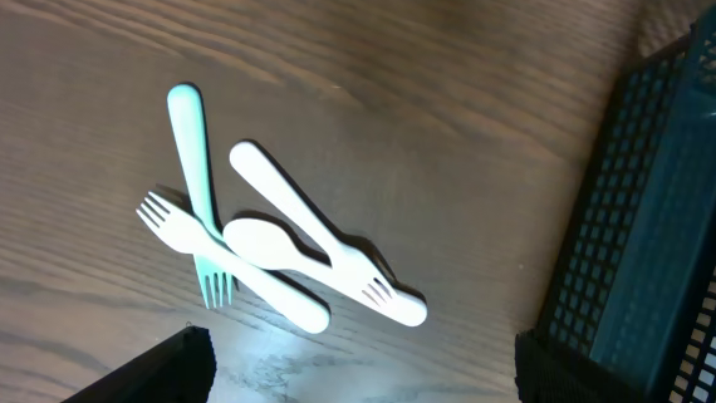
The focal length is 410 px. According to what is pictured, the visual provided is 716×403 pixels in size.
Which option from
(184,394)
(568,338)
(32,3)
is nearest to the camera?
(184,394)

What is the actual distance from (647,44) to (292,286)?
0.324 metres

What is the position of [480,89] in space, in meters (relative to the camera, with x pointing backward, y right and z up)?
(-0.303, 0.091, 0.083)

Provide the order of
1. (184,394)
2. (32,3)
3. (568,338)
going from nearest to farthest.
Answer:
1. (184,394)
2. (568,338)
3. (32,3)

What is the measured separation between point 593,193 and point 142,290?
0.336 metres

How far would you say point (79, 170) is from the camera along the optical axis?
297 mm

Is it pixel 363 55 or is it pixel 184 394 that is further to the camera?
pixel 363 55

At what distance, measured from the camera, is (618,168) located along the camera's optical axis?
264 mm

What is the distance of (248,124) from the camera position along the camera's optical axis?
0.982 feet

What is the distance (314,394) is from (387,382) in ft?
0.186

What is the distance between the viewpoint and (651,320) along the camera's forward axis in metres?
0.308

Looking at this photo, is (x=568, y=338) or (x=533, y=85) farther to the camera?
(x=533, y=85)

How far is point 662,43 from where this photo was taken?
0.305 metres

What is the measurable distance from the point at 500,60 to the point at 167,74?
0.802ft

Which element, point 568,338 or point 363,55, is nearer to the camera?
point 568,338

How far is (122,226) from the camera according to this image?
0.985 ft

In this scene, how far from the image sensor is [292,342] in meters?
0.308

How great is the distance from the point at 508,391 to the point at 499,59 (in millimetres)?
254

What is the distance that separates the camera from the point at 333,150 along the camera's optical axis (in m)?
0.302

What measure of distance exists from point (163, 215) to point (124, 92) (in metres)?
0.095

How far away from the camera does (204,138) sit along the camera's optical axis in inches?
11.62

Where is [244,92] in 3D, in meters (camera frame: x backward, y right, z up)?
(-0.298, -0.083, 0.080)

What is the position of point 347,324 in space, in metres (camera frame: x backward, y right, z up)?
(-0.308, -0.008, -0.093)
